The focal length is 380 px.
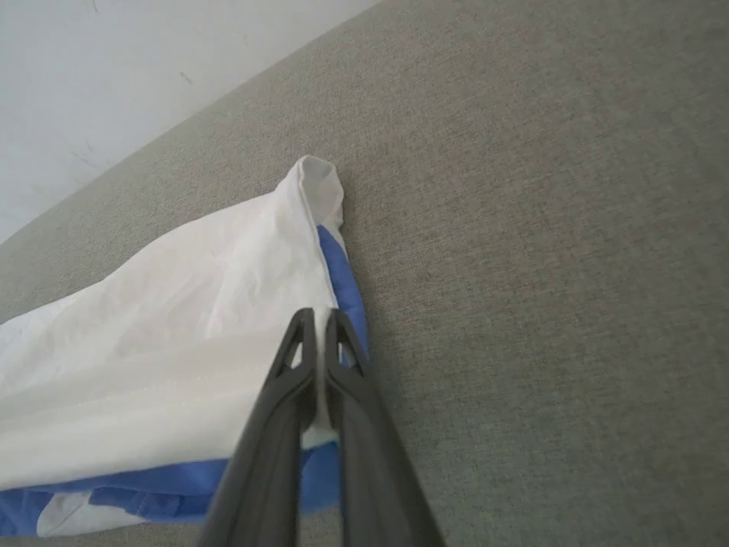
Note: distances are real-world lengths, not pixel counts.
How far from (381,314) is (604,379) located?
88mm

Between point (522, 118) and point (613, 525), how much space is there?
6.98 inches

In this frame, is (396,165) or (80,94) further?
(80,94)

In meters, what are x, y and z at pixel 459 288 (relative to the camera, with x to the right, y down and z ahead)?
(0.042, 0.007, 0.171)

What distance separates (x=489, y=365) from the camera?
155 millimetres

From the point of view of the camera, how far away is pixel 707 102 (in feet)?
0.55

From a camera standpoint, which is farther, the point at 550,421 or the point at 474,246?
the point at 474,246

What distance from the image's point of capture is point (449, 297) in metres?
0.17

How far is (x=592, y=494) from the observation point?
0.13m

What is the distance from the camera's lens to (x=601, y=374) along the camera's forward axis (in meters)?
0.14

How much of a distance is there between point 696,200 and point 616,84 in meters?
0.07

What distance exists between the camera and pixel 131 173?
0.38m

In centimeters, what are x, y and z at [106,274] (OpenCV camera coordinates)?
(-21.8, 0.1, 29.4)

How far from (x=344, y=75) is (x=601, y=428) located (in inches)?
10.69

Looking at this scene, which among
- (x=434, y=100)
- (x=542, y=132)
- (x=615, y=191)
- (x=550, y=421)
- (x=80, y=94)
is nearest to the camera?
(x=550, y=421)

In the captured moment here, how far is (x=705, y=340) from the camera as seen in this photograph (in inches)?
5.24

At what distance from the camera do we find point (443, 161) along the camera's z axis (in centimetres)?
20.5

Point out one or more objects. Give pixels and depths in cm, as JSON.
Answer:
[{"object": "garment", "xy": [157, 334], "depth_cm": 19.9}]
